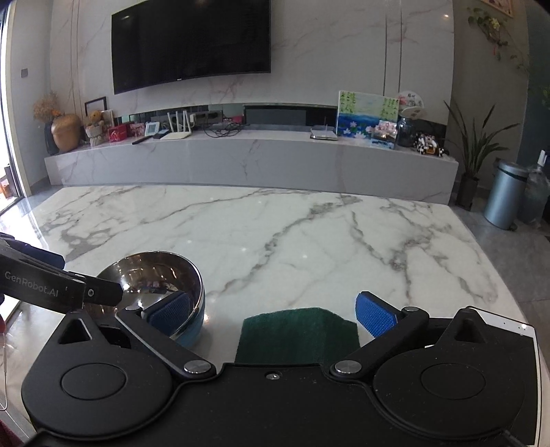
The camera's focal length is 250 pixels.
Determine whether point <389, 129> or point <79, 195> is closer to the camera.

Closer: point <79, 195>

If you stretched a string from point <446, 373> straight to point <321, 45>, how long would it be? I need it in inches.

It comes to 67.4 inches.

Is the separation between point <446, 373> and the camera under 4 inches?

yep

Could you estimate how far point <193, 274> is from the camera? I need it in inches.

Estimated at 9.7 inches.

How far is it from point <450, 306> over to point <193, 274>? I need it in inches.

About 13.0 inches, straight-line.

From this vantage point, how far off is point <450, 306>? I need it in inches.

Roughly 11.0 inches.

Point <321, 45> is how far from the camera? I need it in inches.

Looks like 49.7 inches.

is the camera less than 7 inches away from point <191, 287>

nope

